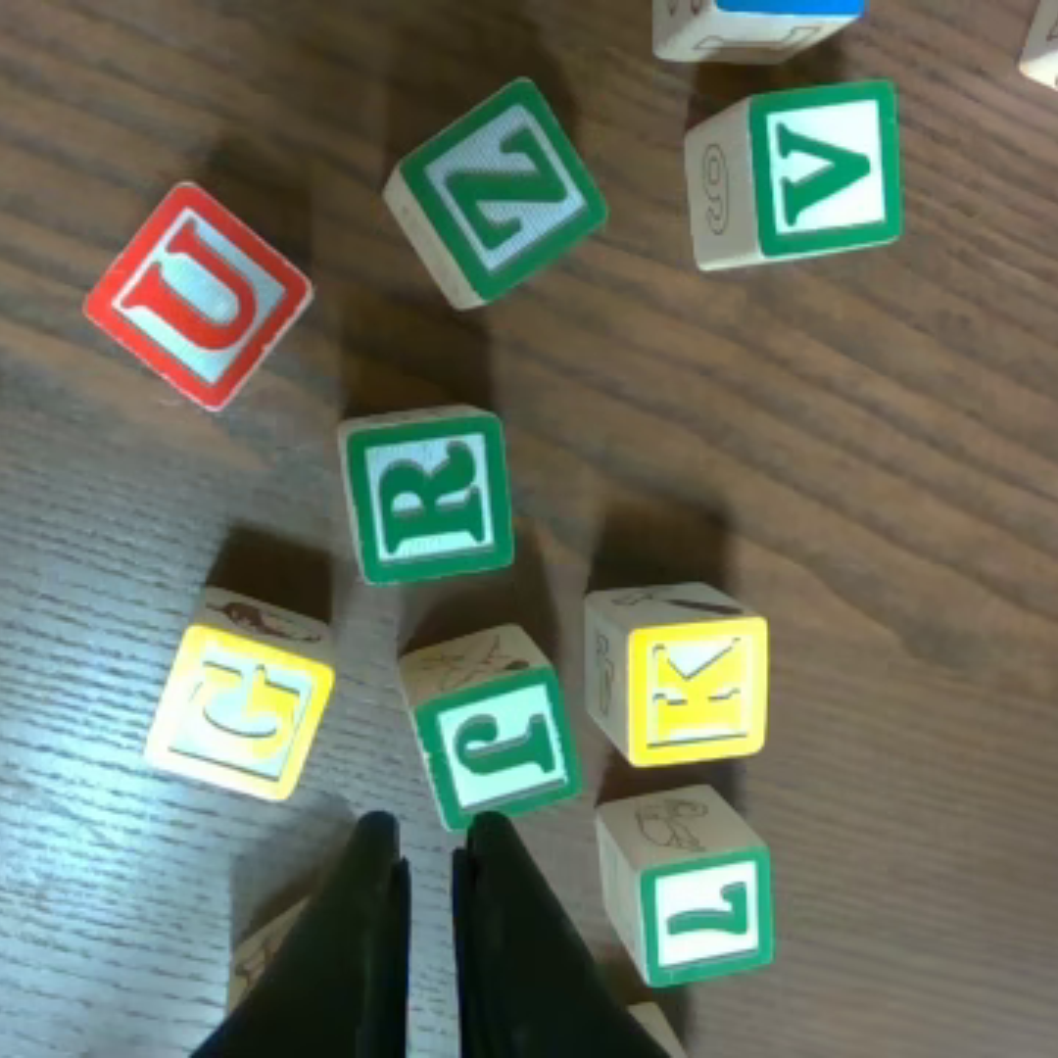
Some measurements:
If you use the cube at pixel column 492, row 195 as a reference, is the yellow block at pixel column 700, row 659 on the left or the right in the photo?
right
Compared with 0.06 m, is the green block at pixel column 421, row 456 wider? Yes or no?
no
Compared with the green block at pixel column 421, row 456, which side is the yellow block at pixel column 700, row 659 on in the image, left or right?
right
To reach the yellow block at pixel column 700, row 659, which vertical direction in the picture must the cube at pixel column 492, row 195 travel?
down
